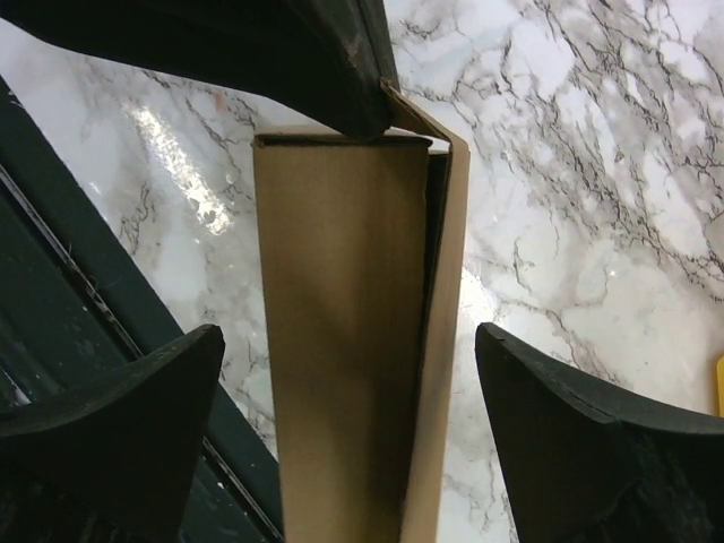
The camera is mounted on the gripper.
Current distance from fingertips to the plain brown cardboard paper box at x=363, y=220 (centimetres)? Round it. Digits only. 4
